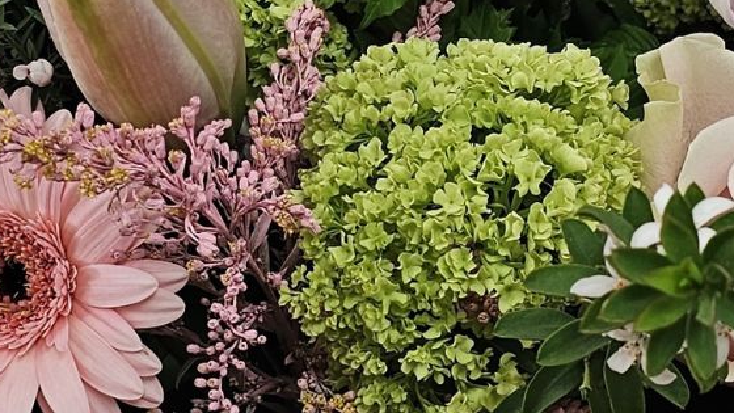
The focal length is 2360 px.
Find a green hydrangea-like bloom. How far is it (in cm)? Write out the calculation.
Location: (444, 215)
Edge pixels: (361, 409), (523, 45)
Span in the image = √((523 - 361)² + (409 - 45)²) = 398 px
Actual span ≈ 8.9 cm
Depth = focal length · actual span / span in the image = 2360 · 8.9 / 398 = 52.8 cm
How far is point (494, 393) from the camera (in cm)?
52.3
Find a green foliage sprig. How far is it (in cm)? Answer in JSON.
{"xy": [629, 321], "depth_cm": 47.1}
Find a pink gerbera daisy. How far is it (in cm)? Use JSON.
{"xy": [7, 296], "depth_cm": 54.5}
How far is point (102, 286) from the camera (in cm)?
53.6
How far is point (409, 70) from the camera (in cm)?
54.0
